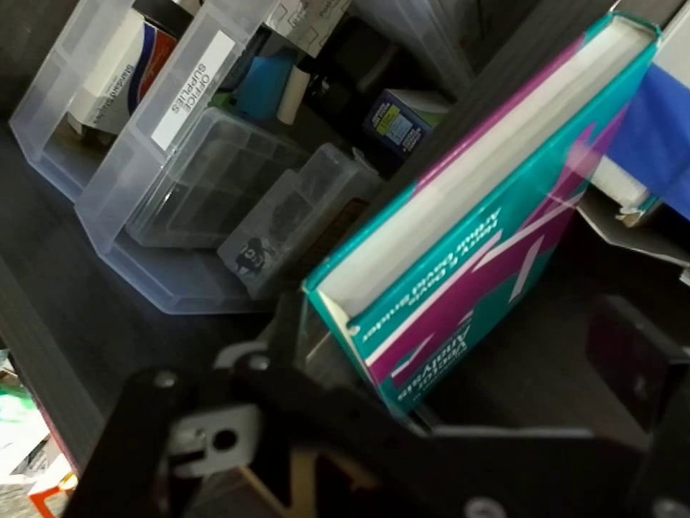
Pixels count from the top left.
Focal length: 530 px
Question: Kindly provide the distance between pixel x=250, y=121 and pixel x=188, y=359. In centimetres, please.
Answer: Taking depth into account, pixel x=250, y=121 and pixel x=188, y=359 are 18 cm apart.

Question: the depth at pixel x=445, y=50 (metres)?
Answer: The distance between the lens and pixel x=445, y=50 is 0.39 m.

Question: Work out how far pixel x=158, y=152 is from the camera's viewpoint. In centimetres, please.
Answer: The depth of pixel x=158, y=152 is 36 cm.

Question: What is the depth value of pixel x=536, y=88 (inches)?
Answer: The camera sees pixel x=536, y=88 at a depth of 7 in.

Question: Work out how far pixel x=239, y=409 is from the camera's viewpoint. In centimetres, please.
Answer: Pixel x=239, y=409 appears at a camera distance of 11 cm.

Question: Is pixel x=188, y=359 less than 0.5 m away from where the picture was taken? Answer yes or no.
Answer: yes

